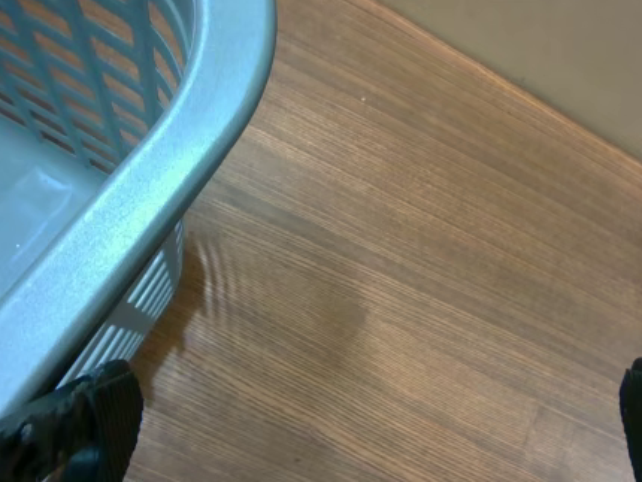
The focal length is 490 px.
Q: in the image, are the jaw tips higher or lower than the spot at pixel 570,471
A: higher
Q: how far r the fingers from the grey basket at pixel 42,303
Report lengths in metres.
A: 0.066 metres
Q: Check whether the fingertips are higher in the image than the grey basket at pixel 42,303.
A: no
